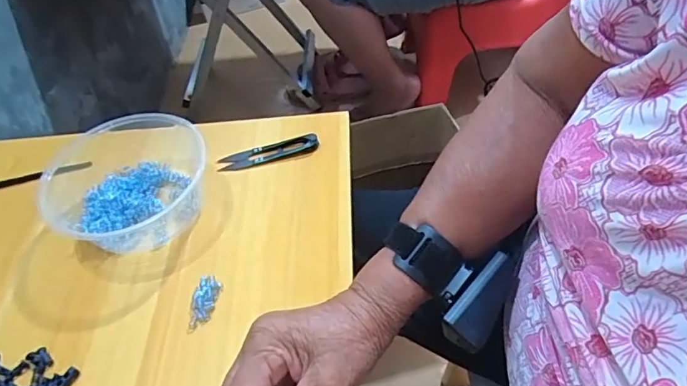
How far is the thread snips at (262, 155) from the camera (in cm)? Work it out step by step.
Endpoints: (220, 166), (319, 141)
Real size ≈ 10.4 cm
Apparent size = √((319 - 220)² + (166 - 141)²) = 102 px
Focal length ≈ 490 px
Depth = focal length × real size / apparent size = 490 × 10.4 / 102 = 50.0 cm
